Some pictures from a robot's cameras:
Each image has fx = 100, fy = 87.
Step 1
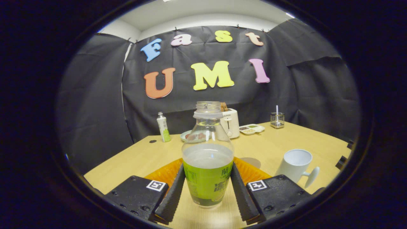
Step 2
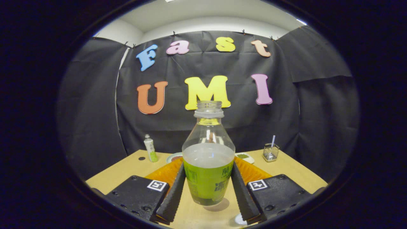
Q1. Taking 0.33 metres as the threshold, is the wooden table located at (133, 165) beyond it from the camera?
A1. Yes

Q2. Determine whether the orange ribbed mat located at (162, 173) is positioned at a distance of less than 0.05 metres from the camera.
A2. No

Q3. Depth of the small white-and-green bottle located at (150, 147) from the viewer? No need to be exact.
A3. 0.54 metres

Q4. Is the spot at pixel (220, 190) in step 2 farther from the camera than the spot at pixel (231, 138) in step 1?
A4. No

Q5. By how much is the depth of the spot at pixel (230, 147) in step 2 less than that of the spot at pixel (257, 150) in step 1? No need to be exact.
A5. 0.27 metres

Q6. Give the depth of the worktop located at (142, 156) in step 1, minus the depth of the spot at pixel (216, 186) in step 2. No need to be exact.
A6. 0.30 metres

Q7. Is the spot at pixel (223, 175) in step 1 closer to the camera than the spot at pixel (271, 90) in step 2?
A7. Yes

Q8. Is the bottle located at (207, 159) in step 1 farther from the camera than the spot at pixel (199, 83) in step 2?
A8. No

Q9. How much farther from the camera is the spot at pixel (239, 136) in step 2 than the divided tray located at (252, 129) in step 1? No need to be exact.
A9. 0.13 metres

